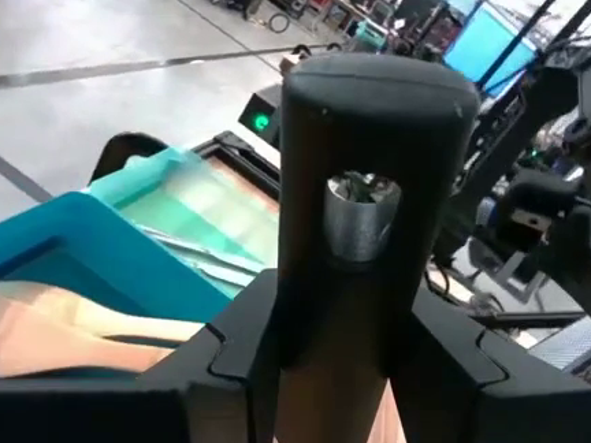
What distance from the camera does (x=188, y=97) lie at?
338.7 cm

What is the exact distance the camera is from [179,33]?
168.50 inches

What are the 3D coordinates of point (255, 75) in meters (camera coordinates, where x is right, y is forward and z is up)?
(-0.410, 4.497, 1.479)

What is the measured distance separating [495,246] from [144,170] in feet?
1.335

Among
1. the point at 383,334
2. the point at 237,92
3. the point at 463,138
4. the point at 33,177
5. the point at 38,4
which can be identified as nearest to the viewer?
the point at 463,138

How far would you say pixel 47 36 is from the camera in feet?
9.714

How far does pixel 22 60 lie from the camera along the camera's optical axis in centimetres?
259.3

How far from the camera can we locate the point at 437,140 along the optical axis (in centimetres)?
6.0

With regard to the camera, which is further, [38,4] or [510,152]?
[38,4]

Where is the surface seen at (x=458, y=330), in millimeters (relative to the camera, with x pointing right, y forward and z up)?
(27, 74, -18)

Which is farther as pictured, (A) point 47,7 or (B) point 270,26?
(B) point 270,26

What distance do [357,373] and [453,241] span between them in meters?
0.636

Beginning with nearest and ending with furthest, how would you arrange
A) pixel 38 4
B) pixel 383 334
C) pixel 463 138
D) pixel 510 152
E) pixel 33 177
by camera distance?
pixel 463 138 → pixel 383 334 → pixel 510 152 → pixel 33 177 → pixel 38 4

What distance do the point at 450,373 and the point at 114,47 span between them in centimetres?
384.3

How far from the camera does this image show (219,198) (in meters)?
0.645

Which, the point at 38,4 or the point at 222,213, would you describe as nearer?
the point at 222,213

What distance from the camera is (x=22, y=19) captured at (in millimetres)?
2963

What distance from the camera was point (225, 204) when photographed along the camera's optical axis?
25.39 inches

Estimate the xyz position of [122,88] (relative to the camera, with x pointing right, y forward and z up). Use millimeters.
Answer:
(-1165, 2964, 897)

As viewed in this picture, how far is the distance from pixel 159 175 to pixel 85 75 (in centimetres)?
268.5

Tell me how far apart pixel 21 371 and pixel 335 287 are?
0.343m

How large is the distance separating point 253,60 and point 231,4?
112.3cm

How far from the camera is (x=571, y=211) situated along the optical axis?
0.985ft
